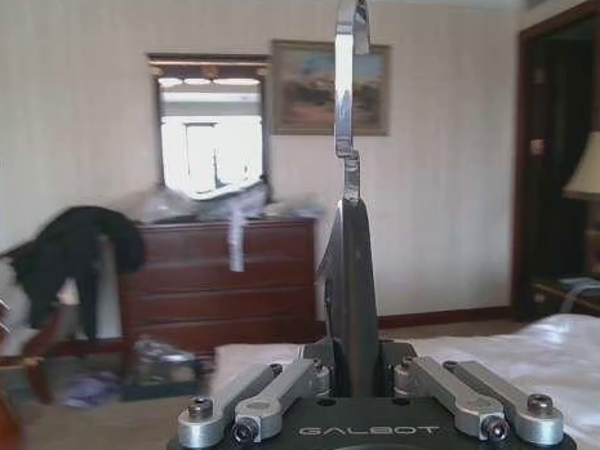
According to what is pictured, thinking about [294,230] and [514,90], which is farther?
[514,90]

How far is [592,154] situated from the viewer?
2.43 m

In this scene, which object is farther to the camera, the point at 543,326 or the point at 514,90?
the point at 514,90

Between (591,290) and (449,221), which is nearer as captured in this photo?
(591,290)

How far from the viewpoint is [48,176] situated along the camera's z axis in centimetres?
328.4

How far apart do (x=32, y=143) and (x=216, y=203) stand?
49.13 inches

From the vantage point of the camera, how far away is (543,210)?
367.3cm

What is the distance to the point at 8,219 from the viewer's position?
3.28m

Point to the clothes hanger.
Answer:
(350, 76)

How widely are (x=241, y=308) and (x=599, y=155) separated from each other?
6.881 ft

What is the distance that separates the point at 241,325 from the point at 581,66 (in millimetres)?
2826

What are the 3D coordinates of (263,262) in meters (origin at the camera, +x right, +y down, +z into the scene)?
(-0.212, 0.225, 3.049)

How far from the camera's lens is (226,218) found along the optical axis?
3.02m

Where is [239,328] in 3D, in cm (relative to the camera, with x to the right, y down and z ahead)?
(-36.2, 62.3, 307.1)

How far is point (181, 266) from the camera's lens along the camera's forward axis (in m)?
2.98

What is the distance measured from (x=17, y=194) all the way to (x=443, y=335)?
2.98 m

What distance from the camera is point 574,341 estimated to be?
1.62 meters

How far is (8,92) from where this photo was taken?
10.513 ft
